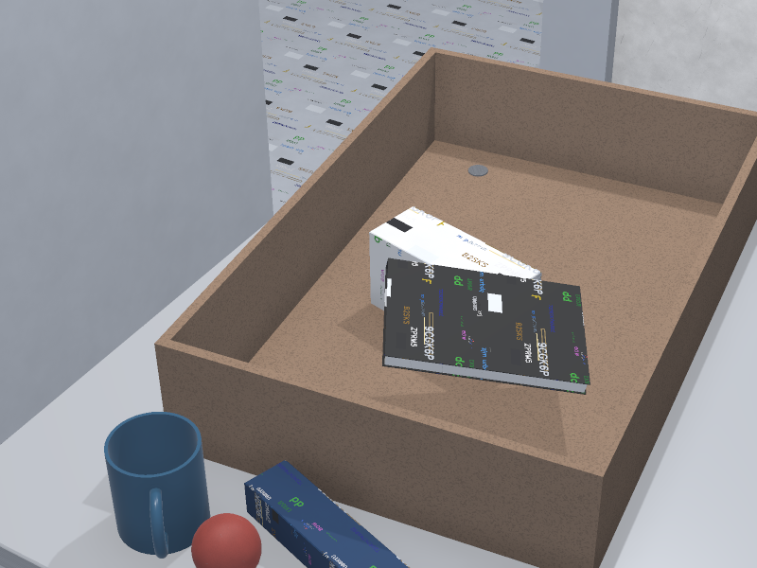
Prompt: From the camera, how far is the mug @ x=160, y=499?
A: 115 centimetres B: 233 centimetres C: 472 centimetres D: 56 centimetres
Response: A

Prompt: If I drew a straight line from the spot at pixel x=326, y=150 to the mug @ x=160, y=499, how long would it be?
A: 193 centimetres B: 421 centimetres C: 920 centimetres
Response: A

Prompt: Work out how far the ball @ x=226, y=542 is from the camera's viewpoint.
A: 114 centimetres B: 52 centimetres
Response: A

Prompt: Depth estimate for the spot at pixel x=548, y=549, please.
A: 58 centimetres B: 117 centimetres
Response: B

